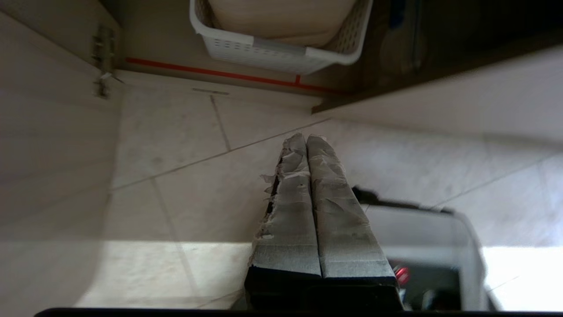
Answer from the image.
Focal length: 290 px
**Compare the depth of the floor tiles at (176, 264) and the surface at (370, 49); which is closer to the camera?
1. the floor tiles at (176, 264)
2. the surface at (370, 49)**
2.

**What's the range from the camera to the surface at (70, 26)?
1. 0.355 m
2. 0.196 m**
1.

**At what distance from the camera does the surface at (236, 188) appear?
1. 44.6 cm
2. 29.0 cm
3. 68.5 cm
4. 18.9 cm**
3.

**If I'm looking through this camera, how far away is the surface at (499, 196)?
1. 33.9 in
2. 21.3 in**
1.

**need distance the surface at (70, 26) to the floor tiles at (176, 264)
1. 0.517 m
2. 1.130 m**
1.

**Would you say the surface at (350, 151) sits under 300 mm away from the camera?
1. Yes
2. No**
2.

